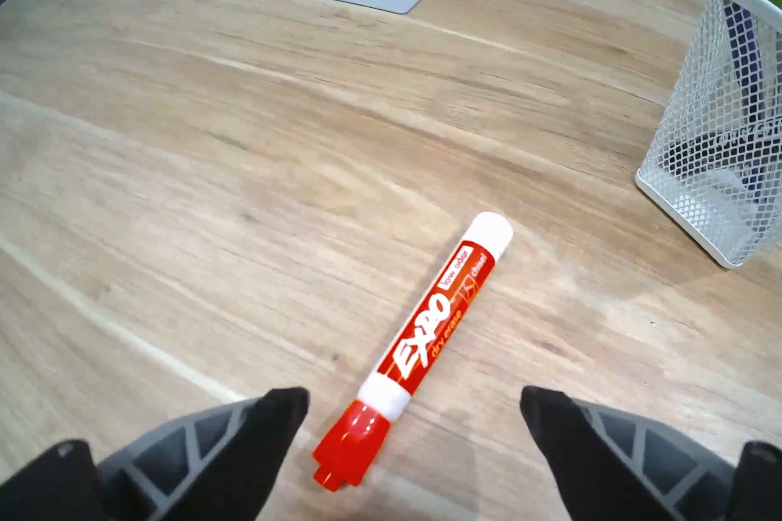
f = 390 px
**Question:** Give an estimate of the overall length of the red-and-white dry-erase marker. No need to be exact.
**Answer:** 0.12 m.

